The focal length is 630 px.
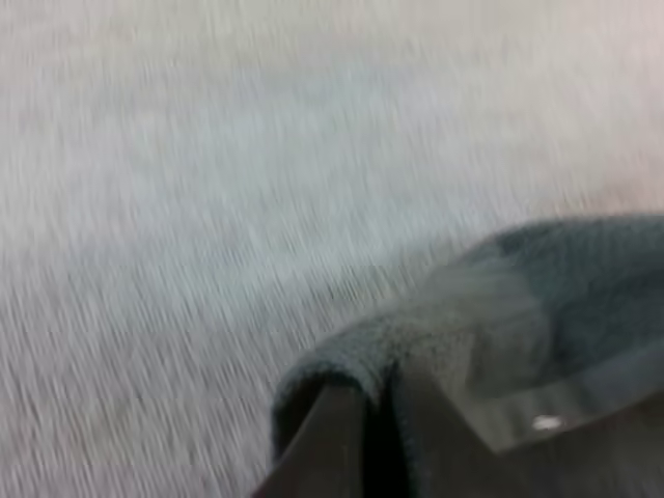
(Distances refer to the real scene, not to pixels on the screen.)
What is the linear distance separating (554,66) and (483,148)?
90 millimetres

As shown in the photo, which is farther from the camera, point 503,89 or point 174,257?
point 503,89

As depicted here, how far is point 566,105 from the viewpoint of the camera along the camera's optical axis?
39.3 centimetres

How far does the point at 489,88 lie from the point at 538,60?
0.05 m

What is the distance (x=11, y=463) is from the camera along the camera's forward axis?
22.8cm

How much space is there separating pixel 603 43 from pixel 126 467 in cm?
38.6

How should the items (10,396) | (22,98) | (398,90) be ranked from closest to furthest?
(10,396)
(22,98)
(398,90)

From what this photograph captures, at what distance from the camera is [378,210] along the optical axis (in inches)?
12.61

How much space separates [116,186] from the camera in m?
0.28

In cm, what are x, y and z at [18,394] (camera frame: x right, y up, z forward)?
(-12.2, -5.0, 23.7)

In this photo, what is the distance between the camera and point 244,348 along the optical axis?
0.892 ft

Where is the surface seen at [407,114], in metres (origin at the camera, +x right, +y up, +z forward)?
(0.034, 0.080, 0.349)

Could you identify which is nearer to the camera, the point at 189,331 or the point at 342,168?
the point at 189,331

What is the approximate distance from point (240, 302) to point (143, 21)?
15.2cm

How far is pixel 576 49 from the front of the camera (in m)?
0.41

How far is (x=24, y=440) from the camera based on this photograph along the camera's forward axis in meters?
0.23

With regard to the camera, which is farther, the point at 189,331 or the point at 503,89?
the point at 503,89

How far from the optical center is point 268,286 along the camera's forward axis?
11.25 inches

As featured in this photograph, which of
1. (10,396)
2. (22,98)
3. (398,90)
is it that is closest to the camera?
(10,396)

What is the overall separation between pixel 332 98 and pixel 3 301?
185mm

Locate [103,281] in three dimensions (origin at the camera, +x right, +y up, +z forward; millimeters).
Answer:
(-100, -9, 263)

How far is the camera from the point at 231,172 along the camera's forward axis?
30.1cm
